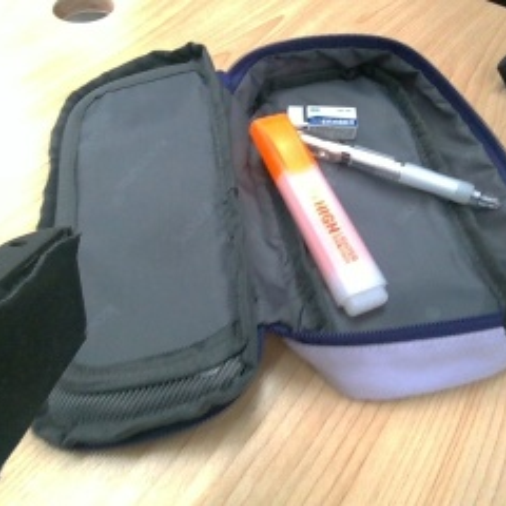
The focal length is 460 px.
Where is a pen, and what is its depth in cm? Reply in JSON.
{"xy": [378, 163], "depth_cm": 25.8}
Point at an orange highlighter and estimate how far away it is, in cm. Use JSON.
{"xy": [351, 273], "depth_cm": 21.3}
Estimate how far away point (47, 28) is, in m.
0.355
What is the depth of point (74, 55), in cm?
33.6
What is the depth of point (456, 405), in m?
0.202
